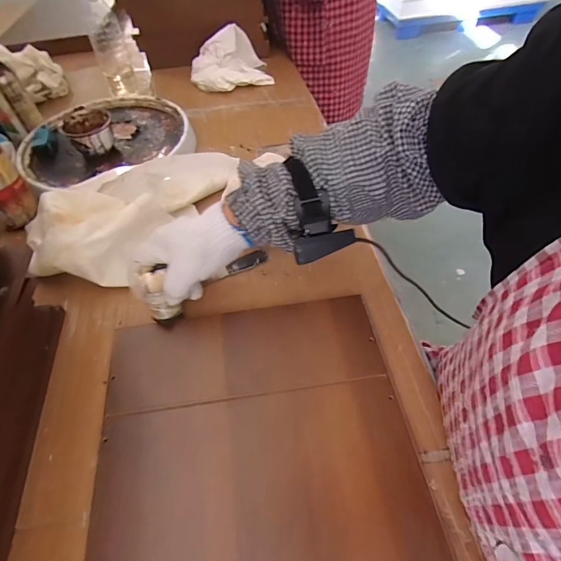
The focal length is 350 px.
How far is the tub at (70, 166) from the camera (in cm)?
62.0
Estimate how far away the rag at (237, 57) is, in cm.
80.4
